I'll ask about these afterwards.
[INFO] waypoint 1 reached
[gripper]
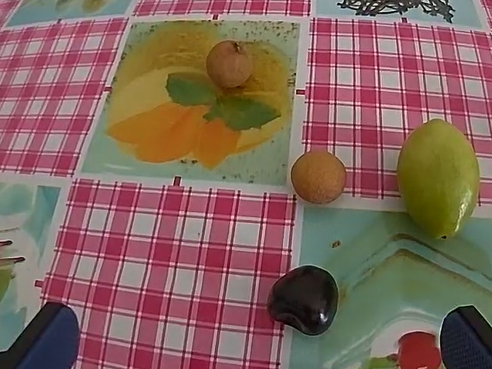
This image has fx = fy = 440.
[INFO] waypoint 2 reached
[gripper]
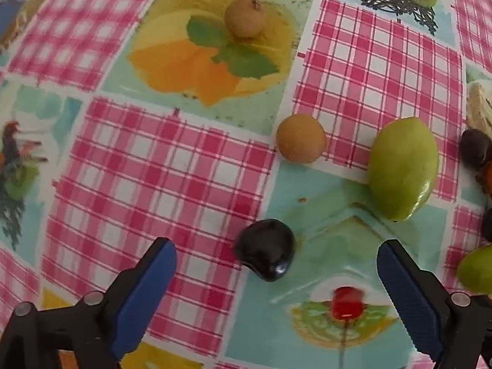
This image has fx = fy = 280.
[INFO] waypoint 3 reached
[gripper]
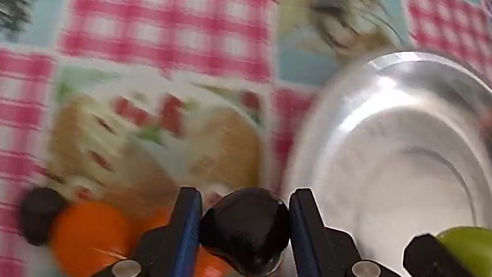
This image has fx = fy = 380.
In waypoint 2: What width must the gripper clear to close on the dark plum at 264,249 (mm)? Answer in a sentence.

To fit around the dark plum at 264,249, the fingers should spread 28 millimetres.

